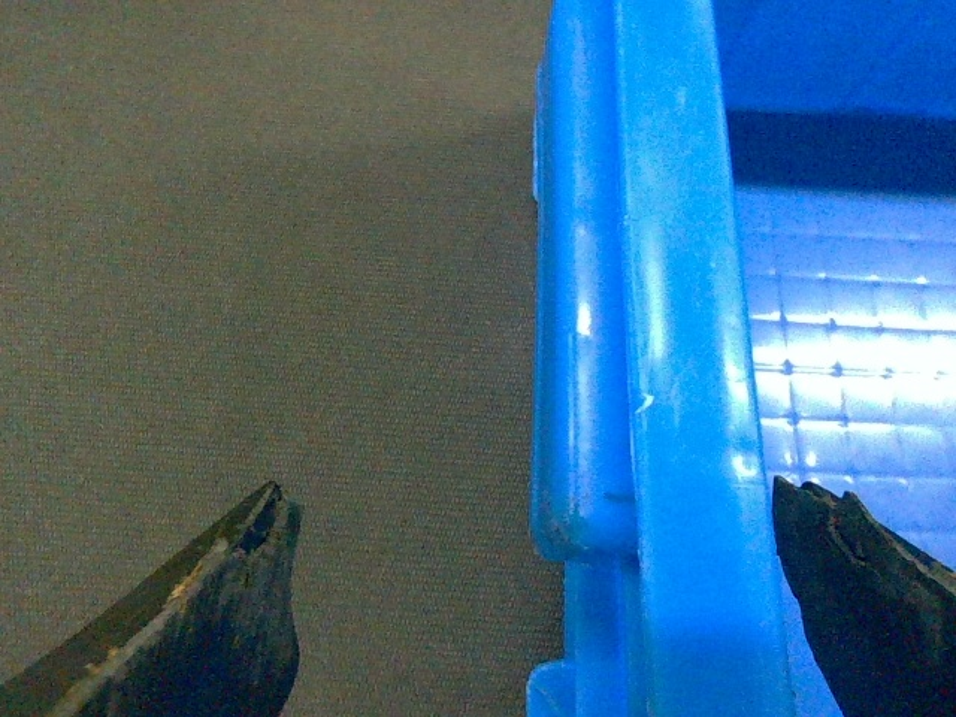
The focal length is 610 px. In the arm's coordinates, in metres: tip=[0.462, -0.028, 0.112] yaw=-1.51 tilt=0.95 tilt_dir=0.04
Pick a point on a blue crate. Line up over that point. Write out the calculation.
Blue crate: at (675, 402)
Spot straight below the gripper: (542, 510)
Gap right in the image ≈ 0.012 m
Gap up in the image ≈ 0.005 m
Image right, in the arm's axes = (cos(yaw), sin(yaw)) = (cos(-1.51), sin(-1.51)) = (0.061, -0.998)
Image up, in the arm's axes = (-sin(yaw), cos(yaw)) = (0.998, 0.061)
Move = gap right × image right + gap up × image up = 0.012 × (0.061, -0.998) + 0.005 × (0.998, 0.061) = (0.006, -0.012) m
New position = tip + move = (0.462, -0.028) + (0.006, -0.012) = (0.468, -0.040) m
Distance to move = √(0.006² + (-0.012)²) = 0.013 m
Lined up already (within 0.02 m)? 0.013 < 0.02, so yes
